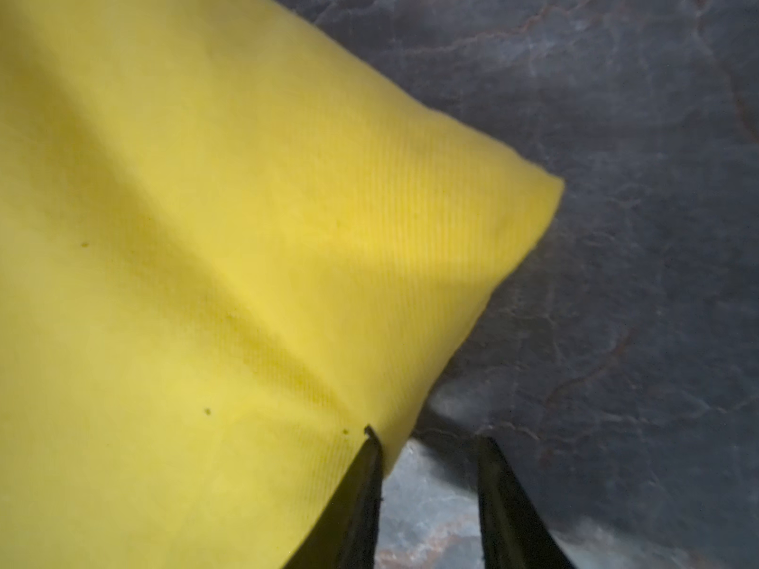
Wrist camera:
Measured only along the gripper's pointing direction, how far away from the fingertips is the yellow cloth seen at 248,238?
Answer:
1.7 centimetres
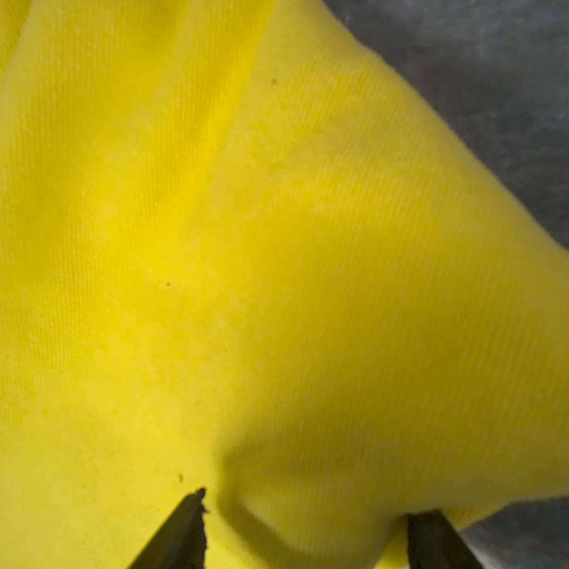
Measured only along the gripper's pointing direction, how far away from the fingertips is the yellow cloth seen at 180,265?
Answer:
3.3 centimetres
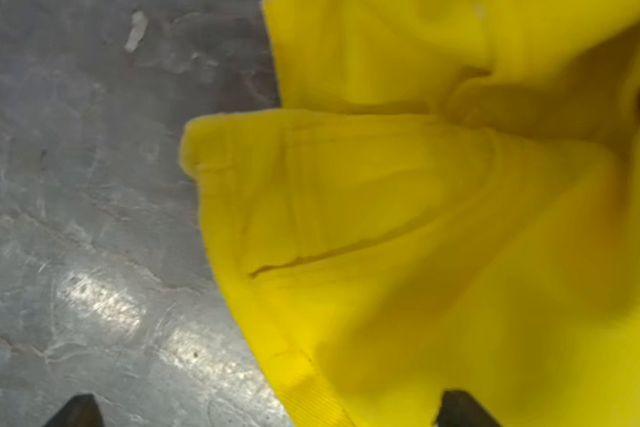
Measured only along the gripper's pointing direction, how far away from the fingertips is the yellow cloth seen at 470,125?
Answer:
7.6 centimetres
